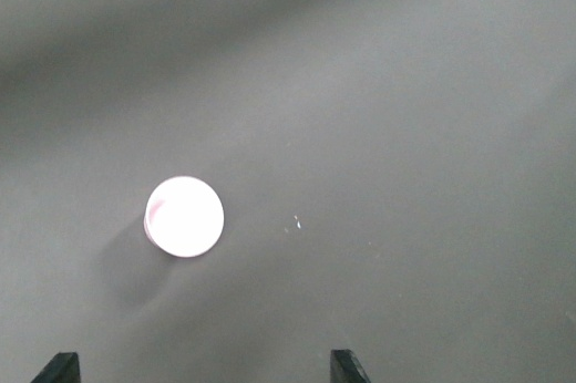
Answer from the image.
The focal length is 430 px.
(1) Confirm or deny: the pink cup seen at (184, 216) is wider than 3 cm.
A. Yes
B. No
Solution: A
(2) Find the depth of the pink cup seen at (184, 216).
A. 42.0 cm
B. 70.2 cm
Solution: A
